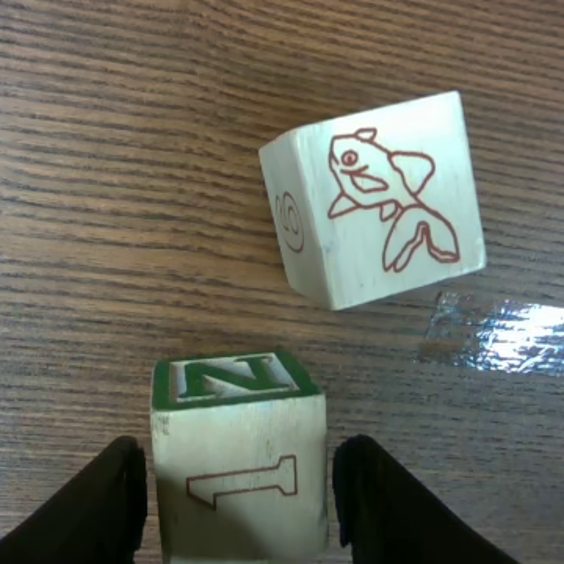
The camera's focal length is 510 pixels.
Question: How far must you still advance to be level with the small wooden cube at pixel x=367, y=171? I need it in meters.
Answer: Roughly 0.011 m.

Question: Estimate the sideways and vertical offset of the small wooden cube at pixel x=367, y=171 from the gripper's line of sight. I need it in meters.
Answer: Jog 0.020 m right and 0.052 m up.

